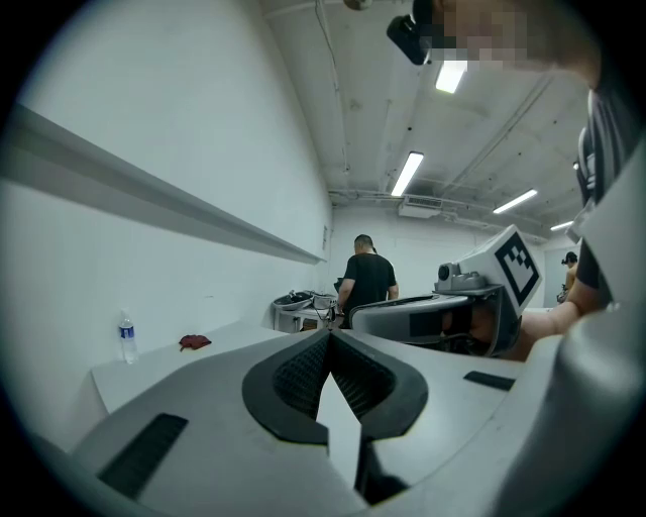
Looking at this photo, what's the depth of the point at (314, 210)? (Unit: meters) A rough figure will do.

about 2.29 m

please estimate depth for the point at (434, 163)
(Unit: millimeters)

about 2119 mm

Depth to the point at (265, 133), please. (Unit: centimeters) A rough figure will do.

about 87 cm

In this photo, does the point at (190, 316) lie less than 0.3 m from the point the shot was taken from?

no

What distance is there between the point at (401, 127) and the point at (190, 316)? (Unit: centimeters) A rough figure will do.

about 296 cm

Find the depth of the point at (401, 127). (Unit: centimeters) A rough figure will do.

about 162 cm

